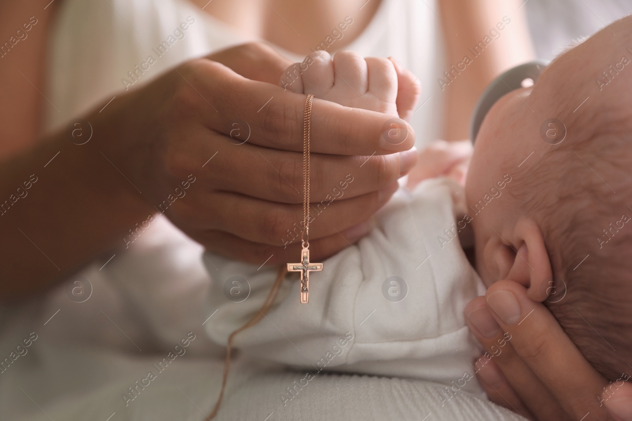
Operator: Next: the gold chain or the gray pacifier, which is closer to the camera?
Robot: gold chain
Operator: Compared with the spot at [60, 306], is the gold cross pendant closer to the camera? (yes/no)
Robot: yes
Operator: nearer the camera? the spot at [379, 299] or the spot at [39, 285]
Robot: spot at [379, 299]
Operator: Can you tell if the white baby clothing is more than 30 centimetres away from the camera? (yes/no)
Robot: no
